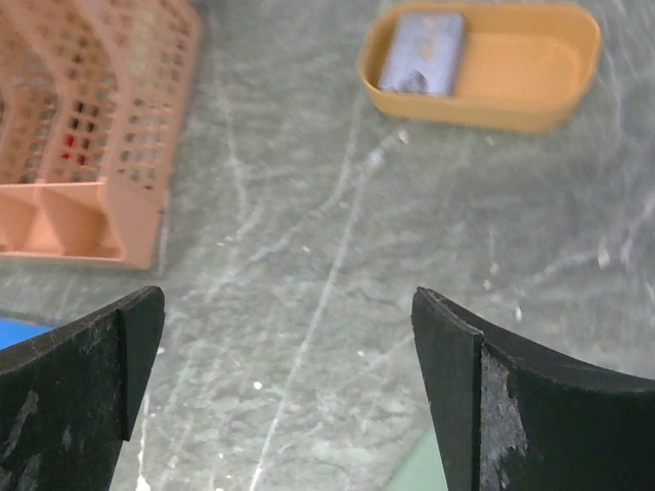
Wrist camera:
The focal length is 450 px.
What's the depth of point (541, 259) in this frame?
36 centimeters
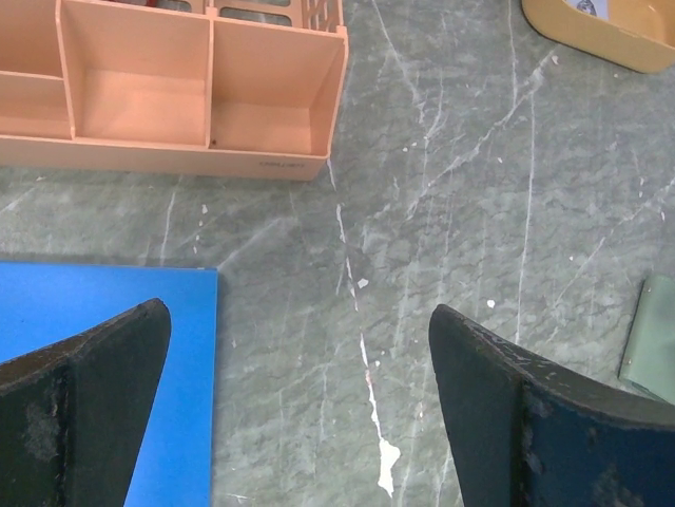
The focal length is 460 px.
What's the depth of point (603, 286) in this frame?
42 centimeters
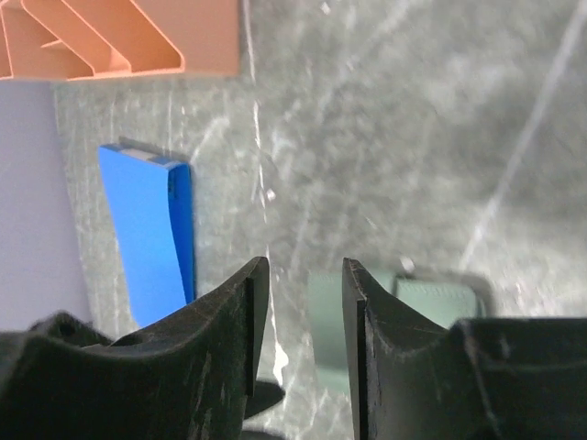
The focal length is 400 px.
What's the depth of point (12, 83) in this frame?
62 centimeters
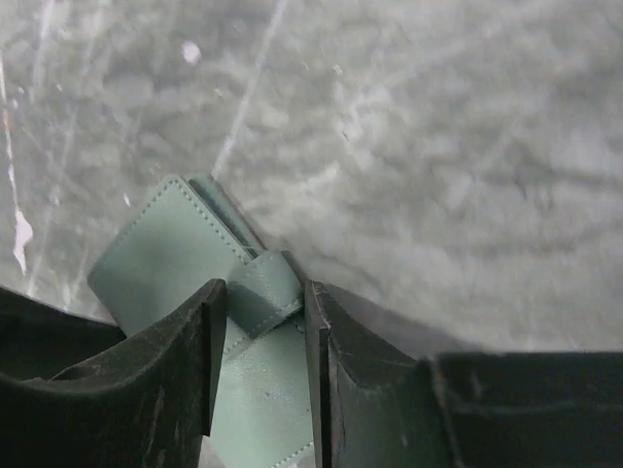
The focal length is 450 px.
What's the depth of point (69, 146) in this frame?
19 centimeters
